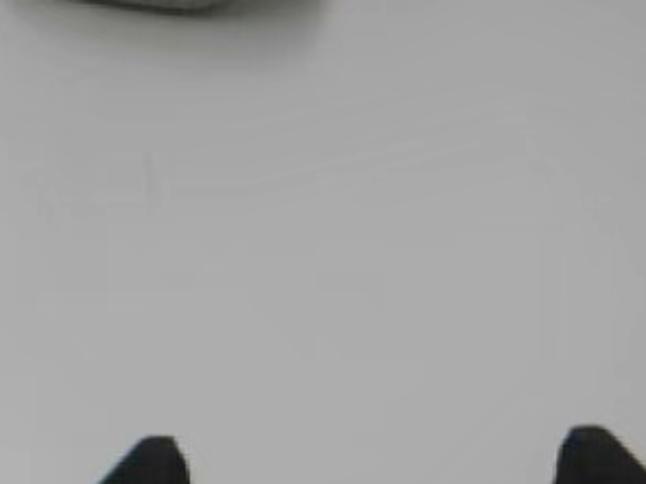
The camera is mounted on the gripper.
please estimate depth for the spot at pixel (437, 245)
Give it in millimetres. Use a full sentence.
Seen from the camera, the spot at pixel (437, 245) lies at a depth of 434 millimetres.
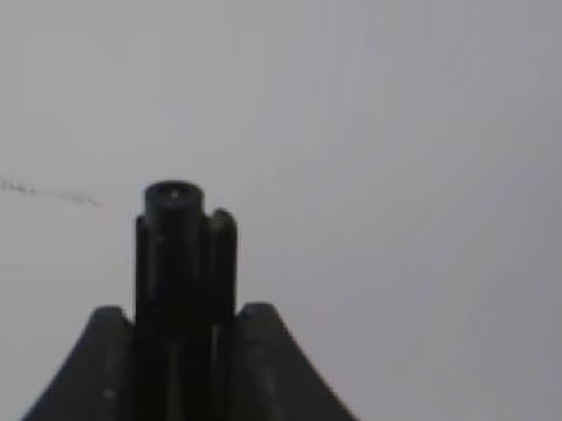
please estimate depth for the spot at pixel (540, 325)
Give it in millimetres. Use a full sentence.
Seen from the camera, the spot at pixel (540, 325) lies at a depth of 264 millimetres.
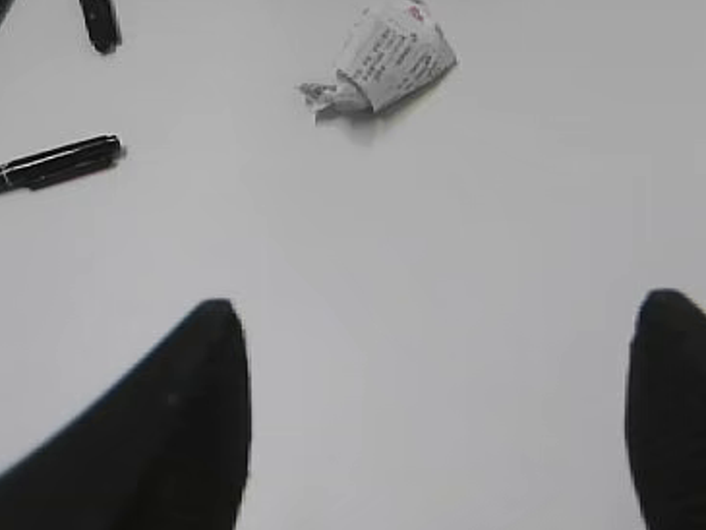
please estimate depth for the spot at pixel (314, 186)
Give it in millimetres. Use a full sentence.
Seen from the camera, the spot at pixel (314, 186) lies at a depth of 417 millimetres.
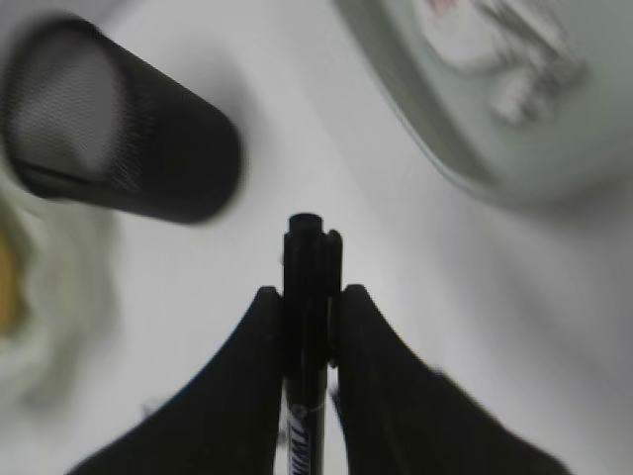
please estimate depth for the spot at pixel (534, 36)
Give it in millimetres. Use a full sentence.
Seen from the camera, the spot at pixel (534, 36) lies at a depth of 243 millimetres.
